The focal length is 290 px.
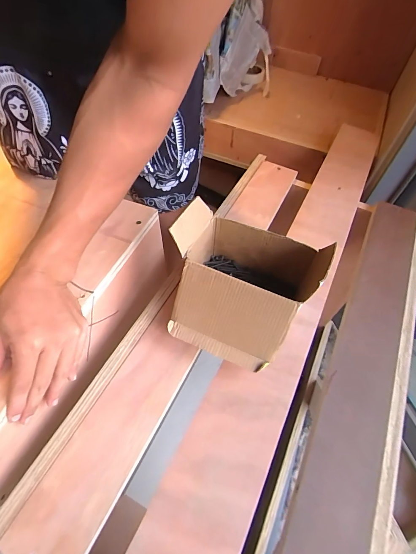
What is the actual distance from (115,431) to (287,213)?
46.9 cm

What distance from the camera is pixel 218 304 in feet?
1.20

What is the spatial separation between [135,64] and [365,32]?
3.881 ft

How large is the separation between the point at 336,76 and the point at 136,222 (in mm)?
1068

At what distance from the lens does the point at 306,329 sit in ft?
1.39

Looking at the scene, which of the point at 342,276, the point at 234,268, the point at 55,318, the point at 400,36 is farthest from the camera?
the point at 400,36

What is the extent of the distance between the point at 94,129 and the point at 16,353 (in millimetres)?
229

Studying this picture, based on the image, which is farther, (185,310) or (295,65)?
(295,65)

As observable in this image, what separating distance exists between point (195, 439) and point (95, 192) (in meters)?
0.30

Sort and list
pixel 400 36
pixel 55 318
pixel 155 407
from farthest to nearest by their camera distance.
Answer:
pixel 400 36
pixel 155 407
pixel 55 318

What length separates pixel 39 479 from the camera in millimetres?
311

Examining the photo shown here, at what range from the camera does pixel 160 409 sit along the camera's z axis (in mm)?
357

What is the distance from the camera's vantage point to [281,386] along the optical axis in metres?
0.36

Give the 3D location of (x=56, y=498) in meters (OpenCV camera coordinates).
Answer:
(-0.156, 0.228, 0.302)

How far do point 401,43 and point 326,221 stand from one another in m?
0.90

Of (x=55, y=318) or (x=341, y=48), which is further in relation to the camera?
(x=341, y=48)

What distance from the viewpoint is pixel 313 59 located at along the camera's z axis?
1033mm

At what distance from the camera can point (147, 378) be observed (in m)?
0.38

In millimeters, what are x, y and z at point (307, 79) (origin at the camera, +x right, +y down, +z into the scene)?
(362, -718, 1065)

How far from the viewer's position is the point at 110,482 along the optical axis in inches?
12.39

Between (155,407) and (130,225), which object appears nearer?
(155,407)

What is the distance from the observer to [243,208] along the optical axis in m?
0.56

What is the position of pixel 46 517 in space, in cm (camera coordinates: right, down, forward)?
(-16.1, 24.0, 29.3)
